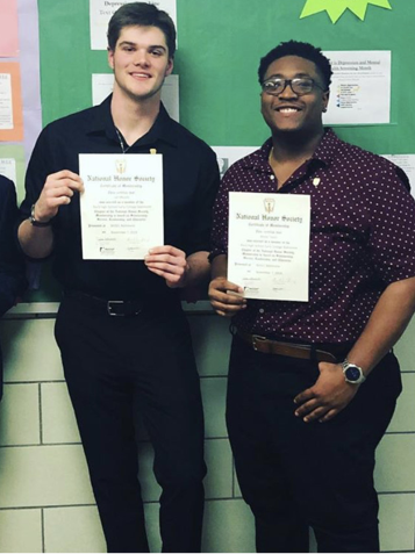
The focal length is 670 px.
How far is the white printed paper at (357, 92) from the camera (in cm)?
201.8
